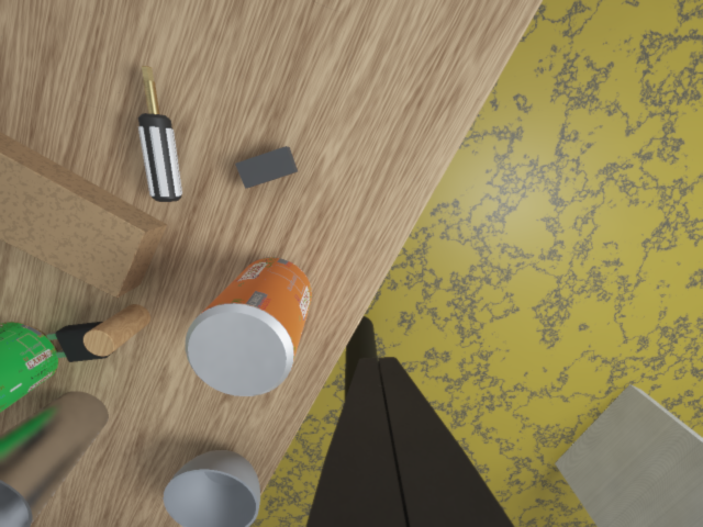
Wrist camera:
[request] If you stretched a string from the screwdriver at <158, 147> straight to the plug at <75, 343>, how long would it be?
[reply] Roughly 9 inches
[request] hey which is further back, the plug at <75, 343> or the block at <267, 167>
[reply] The plug
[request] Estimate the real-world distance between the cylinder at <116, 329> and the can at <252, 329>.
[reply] Roughly 7 inches
